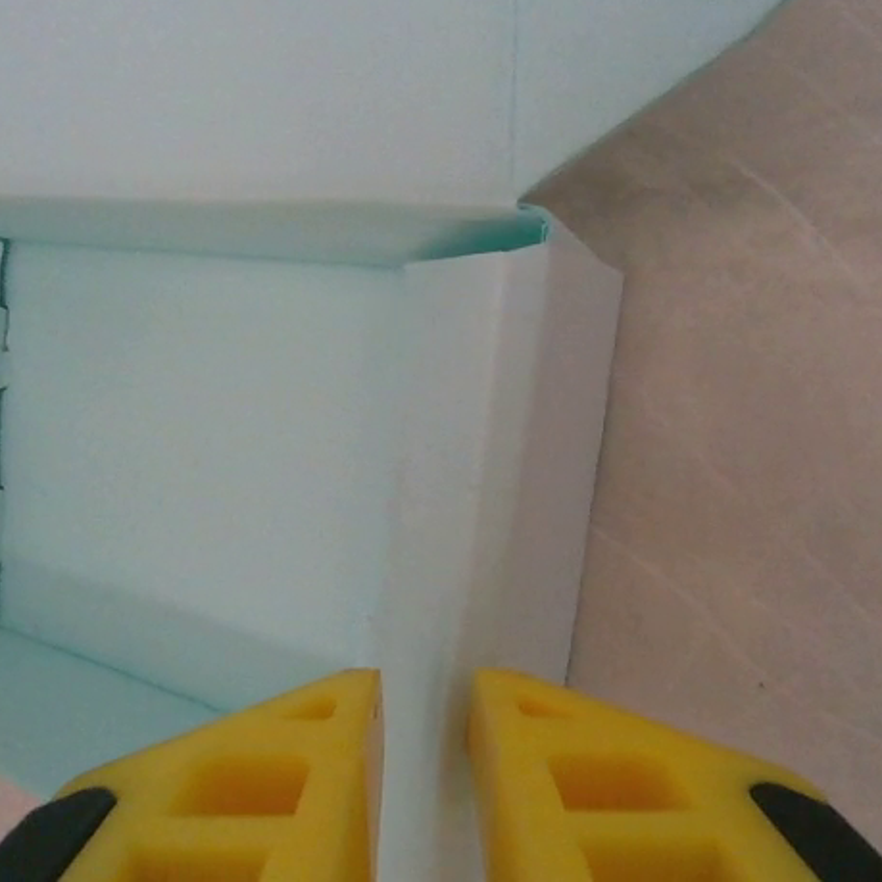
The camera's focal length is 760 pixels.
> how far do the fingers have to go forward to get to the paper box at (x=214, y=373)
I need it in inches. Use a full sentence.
Ignoring sideways offset, the paper box at (x=214, y=373) is ahead of the fingertips along the approach axis by 3.1 inches.
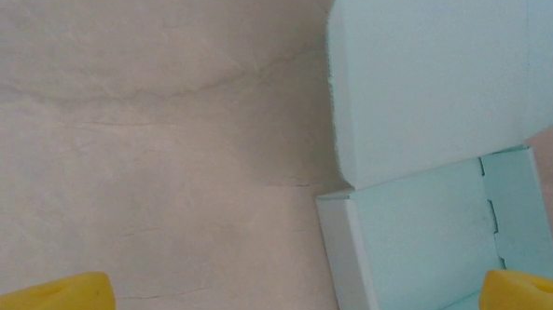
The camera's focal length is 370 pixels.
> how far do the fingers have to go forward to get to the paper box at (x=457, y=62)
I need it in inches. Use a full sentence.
Ignoring sideways offset, the paper box at (x=457, y=62) is ahead of the fingertips along the approach axis by 5.5 inches.
